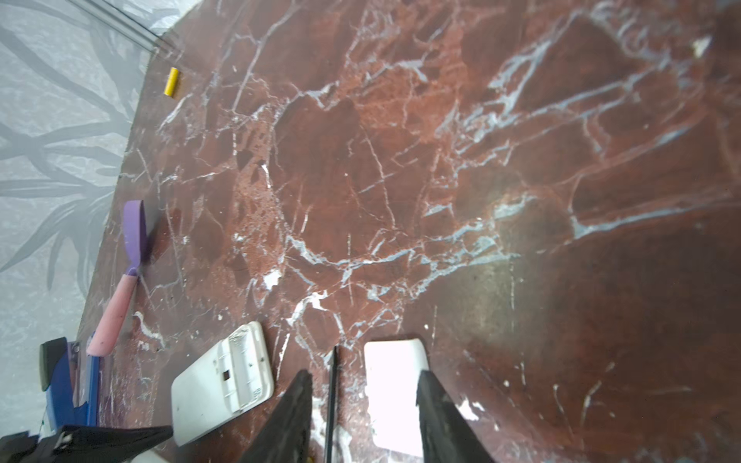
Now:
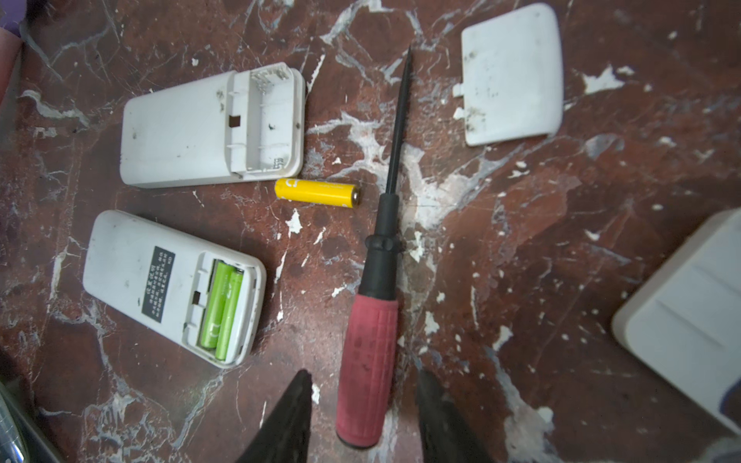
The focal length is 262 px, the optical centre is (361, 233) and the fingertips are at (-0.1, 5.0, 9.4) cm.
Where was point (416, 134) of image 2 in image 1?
[345, 418]
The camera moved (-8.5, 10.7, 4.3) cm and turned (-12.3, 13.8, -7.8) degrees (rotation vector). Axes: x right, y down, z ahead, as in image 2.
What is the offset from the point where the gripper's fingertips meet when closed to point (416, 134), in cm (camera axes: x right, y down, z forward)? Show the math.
Match in image 1: (345, 418)
Lens distortion: small, but non-square pixels can throw off triangulation
Depth ≈ 12.1 cm
Right of the camera ≈ 2.6 cm
Down from the camera ≈ -4.3 cm
Offset = (right, down, depth) - fingertips = (2.6, -4.3, 12.1) - (-0.1, 5.0, 9.4) = (2.7, -9.3, 2.7) cm
Between the fingers? no
